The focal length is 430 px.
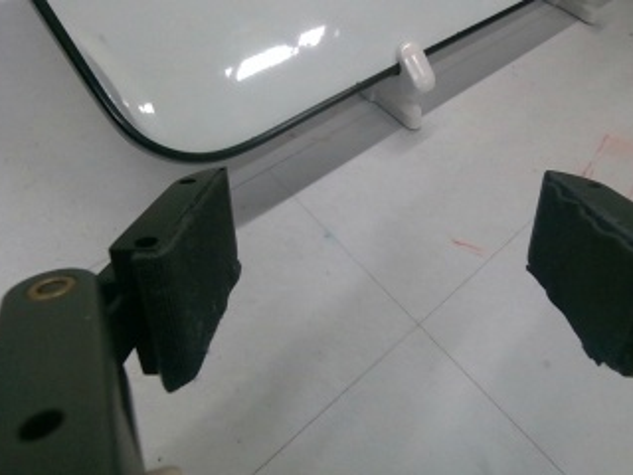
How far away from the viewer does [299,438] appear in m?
0.133

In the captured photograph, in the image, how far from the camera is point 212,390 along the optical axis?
0.140 meters

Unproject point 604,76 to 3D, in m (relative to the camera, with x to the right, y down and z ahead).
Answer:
(0.171, -0.096, 0.238)

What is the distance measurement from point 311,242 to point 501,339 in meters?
0.080

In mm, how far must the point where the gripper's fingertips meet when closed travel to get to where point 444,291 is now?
69

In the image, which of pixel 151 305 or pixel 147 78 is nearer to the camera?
pixel 151 305

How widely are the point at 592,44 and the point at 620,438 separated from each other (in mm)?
236

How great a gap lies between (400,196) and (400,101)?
0.048m

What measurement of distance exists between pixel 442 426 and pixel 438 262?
0.061m

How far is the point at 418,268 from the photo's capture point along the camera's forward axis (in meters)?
0.166

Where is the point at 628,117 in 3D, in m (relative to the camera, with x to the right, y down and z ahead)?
(0.172, -0.066, 0.220)

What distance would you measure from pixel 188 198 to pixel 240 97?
7.4cm

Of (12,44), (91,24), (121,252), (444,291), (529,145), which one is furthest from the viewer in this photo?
(12,44)

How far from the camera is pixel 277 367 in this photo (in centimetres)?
14.5

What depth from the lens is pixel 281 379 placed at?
143 mm

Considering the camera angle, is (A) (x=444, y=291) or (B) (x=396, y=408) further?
(A) (x=444, y=291)

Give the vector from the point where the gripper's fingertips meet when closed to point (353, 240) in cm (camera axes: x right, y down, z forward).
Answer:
(0.0, 0.6, 6.6)

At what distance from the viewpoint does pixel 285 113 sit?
162mm

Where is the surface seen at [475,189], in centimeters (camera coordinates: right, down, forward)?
(7.2, -2.2, 18.9)

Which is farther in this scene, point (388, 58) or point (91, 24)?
point (388, 58)

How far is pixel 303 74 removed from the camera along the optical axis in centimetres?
16.5

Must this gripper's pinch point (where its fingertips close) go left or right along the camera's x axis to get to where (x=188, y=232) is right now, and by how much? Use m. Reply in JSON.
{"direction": "left", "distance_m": 0.040}

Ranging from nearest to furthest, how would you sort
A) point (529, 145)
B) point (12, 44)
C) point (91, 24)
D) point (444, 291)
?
point (91, 24) < point (444, 291) < point (529, 145) < point (12, 44)

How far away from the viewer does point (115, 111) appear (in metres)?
0.140

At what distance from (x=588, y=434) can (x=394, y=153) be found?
0.442 ft

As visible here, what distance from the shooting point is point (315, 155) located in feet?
0.643

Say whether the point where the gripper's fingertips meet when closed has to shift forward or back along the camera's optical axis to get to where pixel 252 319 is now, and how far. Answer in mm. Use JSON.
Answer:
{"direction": "forward", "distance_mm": 47}
